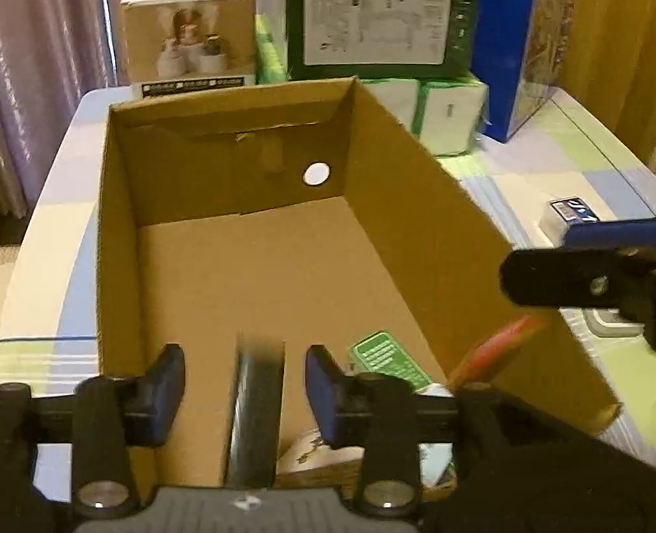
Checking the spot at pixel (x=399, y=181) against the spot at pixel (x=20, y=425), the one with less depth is the spot at pixel (x=20, y=425).
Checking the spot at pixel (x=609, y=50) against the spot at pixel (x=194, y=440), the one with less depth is the spot at pixel (x=194, y=440).
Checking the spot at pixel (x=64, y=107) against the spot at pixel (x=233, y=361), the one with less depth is the spot at pixel (x=233, y=361).
